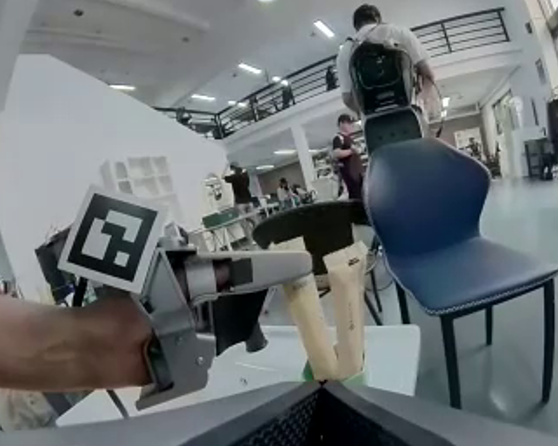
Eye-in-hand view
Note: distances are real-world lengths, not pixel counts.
Q: From the spot at pixel (496, 230), how far is the spot at pixel (480, 53)? Round it.
A: approximately 417 cm
Q: Which is closest to the camera between the spot at pixel (136, 168) and the spot at pixel (393, 267)?
A: the spot at pixel (393, 267)
Q: How distant is the spot at pixel (393, 267) from the spot at pixel (124, 380)? Round it.
A: approximately 75 cm
Q: Work out how far the spot at pixel (217, 129) is from the camera's viewpoint. Round it.
A: approximately 778 cm
Q: please estimate depth for the spot at pixel (480, 53)
Round it.
A: approximately 371 cm
